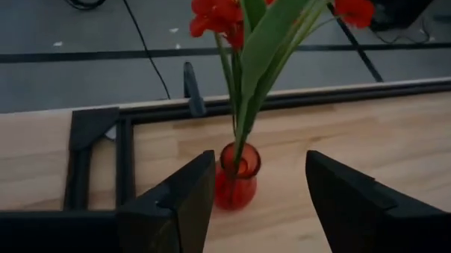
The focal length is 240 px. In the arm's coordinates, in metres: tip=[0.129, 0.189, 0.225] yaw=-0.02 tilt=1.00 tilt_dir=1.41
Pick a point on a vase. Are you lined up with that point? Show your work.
Vase: pixel (238, 180)
Where the gripper would land if lowered vertically: (208, 247)
Error right in the image ≈ 0.021 m
Error up in the image ≈ 0.054 m
Image right, in the arm's axes = (cos(yaw), sin(yaw)) = (cos(-0.02), sin(-0.02)) = (1.000, -0.020)
Image up, in the arm's axes = (-sin(yaw), cos(yaw)) = (0.020, 1.000)
Move = error right × image right + error up × image up = 0.021 × (1.000, -0.020) + 0.054 × (0.020, 1.000) = (0.022, 0.054) m
Goal = tip + move = (0.129, 0.189) + (0.022, 0.054) = (0.151, 0.243) m
Distance to move = √(0.022² + 0.054²) = 0.058 m
Lined up (within 0.02 m)? 0.058 ≥ 0.02, so no
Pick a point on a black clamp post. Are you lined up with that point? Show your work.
Black clamp post: pixel (193, 89)
Where the gripper would land if lowered vertically: (208, 247)
Error right in the image ≈ -0.045 m
Error up in the image ≈ 0.209 m
Image right, in the arm's axes = (cos(yaw), sin(yaw)) = (cos(-0.02), sin(-0.02)) = (1.000, -0.020)
Image up, in the arm's axes = (-sin(yaw), cos(yaw)) = (0.020, 1.000)
Move = error right × image right + error up × image up = -0.045 × (1.000, -0.020) + 0.209 × (0.020, 1.000) = (-0.041, 0.210) m
Goal = tip + move = (0.129, 0.189) + (-0.041, 0.210) = (0.088, 0.399) m
Distance to move = √((-0.041)² + 0.210²) = 0.214 m
Lined up (within 0.02 m)? 0.214 ≥ 0.02, so no
